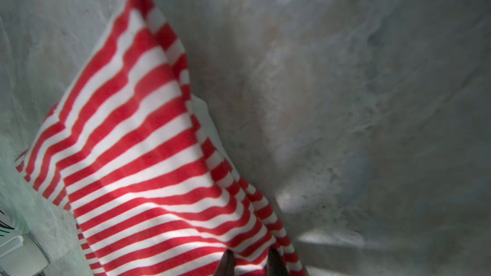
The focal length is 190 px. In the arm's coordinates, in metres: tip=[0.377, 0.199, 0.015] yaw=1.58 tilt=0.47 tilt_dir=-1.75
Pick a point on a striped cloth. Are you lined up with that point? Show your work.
Striped cloth: at (123, 159)
Spot straight below the gripper: (247, 260)
Gap right in the picture ≈ -0.063 m
Gap up in the picture ≈ 0.046 m
Picture right, in the arm's axes = (cos(yaw), sin(yaw)) = (cos(1.58), sin(1.58)) = (-0.009, 1.000)
Picture up, in the arm's axes = (-sin(yaw), cos(yaw)) = (-1.000, -0.009)
Move = gap right × picture right + gap up × picture up = -0.063 × (-0.009, 1.000) + 0.046 × (-1.000, -0.009) = (-0.045, -0.063) m
Target = tip + move = (0.377, 0.199) + (-0.045, -0.063) = (0.332, 0.136) m
Length of the move = √((-0.045)² + (-0.063)²) = 0.077 m
Lined up (within 0.02 m)? 0.077 ≥ 0.02, so no
